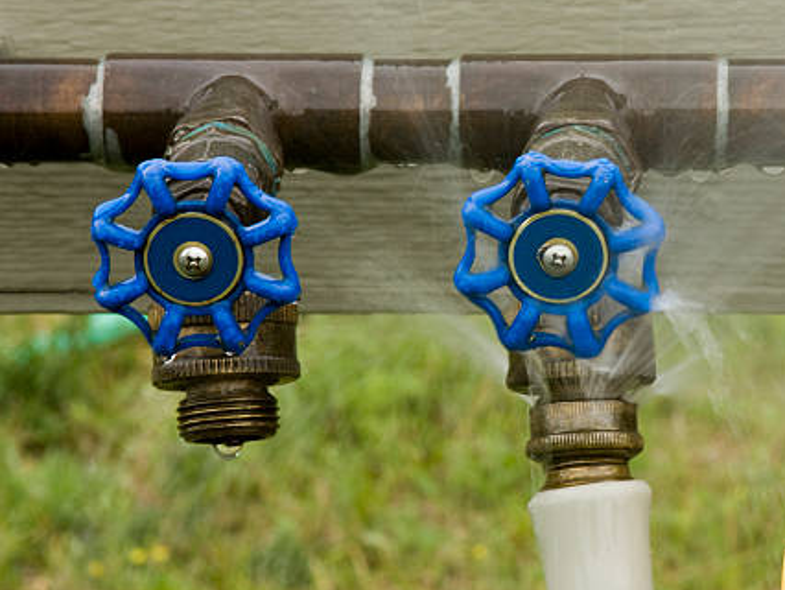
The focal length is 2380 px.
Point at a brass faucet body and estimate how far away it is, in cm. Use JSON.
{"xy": [627, 362], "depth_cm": 64.2}
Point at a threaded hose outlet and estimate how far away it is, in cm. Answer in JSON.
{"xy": [227, 413], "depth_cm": 64.3}
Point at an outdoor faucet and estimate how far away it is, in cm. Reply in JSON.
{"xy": [210, 268], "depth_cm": 60.0}
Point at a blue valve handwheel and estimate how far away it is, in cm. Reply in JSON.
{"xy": [194, 255], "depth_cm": 59.8}
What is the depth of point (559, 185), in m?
0.602
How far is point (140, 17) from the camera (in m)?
0.758
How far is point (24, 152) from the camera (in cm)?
68.9
